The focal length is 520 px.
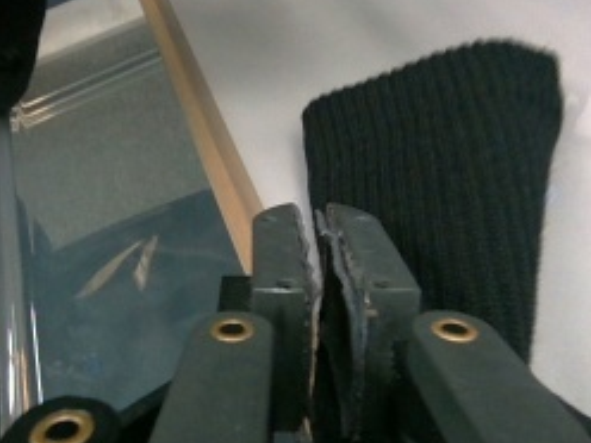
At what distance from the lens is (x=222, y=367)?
0.06 m

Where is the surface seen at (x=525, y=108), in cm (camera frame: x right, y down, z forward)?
(5.4, -2.7, 12.5)

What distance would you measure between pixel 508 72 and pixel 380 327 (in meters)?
0.09

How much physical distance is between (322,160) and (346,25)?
71 millimetres

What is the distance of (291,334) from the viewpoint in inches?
3.09

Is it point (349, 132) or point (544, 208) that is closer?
point (544, 208)

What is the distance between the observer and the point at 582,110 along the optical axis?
144 mm

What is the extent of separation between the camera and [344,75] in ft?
0.56

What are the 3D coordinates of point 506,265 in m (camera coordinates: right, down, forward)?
(0.039, 0.008, 0.098)

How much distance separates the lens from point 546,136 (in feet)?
0.39

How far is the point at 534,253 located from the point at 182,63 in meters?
0.14

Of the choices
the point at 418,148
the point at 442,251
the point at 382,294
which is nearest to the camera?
the point at 382,294

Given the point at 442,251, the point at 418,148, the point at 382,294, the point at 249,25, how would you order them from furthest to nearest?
the point at 249,25 > the point at 418,148 > the point at 442,251 > the point at 382,294

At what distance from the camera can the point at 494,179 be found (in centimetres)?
11.2

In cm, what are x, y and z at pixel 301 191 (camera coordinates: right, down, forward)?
(0.1, -0.8, 13.9)

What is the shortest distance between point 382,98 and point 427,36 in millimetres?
43

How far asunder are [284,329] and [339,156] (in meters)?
0.07

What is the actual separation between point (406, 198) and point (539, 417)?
69mm

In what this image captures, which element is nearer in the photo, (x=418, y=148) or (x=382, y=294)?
(x=382, y=294)

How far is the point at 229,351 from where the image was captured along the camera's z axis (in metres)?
0.07

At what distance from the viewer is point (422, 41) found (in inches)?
6.76

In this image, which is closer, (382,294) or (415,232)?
(382,294)

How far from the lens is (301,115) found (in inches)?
6.43
